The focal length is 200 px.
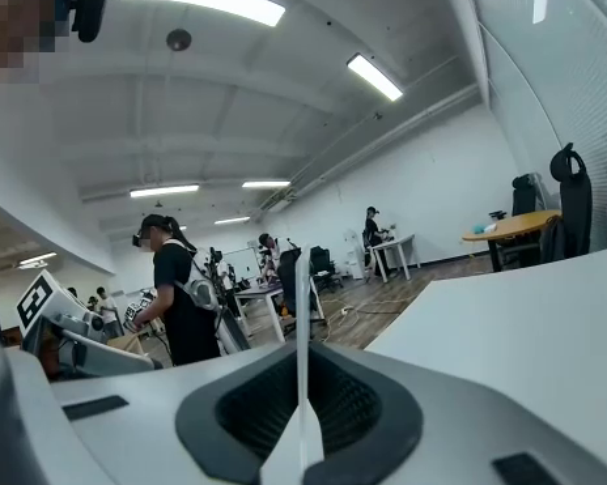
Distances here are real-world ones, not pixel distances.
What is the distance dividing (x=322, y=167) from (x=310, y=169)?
0.444 metres

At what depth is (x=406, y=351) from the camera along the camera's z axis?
0.407 meters

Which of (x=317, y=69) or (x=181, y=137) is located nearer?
(x=317, y=69)

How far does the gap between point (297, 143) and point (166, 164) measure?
10.231 feet

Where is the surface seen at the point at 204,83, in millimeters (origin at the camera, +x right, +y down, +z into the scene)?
(-1514, -2441, 2394)

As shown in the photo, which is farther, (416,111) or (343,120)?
(343,120)

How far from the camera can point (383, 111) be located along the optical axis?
10.312ft

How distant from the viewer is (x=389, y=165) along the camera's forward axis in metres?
4.196

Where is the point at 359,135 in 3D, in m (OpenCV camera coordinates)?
(1.282, -2.518, 4.229)

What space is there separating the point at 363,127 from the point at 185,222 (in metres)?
5.869

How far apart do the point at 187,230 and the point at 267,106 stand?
468.3 centimetres

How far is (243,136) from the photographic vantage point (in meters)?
3.921

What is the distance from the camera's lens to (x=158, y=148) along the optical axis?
10.554 ft

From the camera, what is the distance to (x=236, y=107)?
311.3 cm

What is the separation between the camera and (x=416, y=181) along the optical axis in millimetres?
3811

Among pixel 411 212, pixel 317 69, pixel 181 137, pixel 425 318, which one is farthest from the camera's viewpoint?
pixel 411 212

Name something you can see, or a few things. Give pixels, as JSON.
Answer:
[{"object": "card", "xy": [302, 311]}]

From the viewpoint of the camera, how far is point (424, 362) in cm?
34.0
